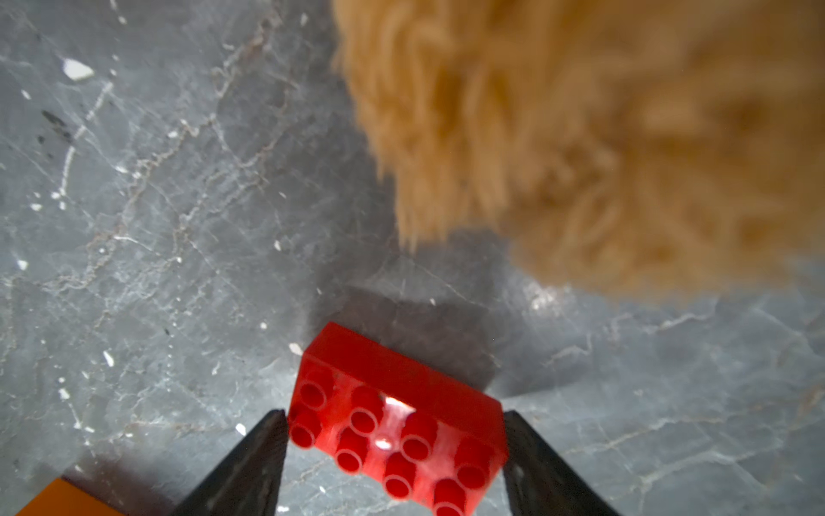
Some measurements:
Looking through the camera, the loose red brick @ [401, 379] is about 4 in away.
